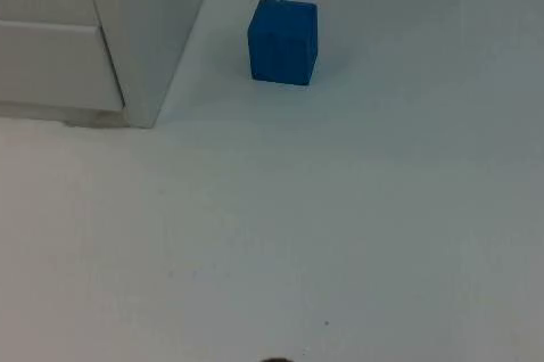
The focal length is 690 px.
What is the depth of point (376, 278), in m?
0.475
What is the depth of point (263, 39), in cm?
57.3
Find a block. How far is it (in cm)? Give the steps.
Position in the image: (282, 39)
Endpoints: (279, 82), (285, 1)
Span in pixels = √((285 - 279)² + (82 - 1)²) = 81 px
Actual span ≈ 6.8 cm
Distance = focal length · actual span / span in pixels = 690 · 6.8 / 81 = 57.9 cm
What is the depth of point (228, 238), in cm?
49.6
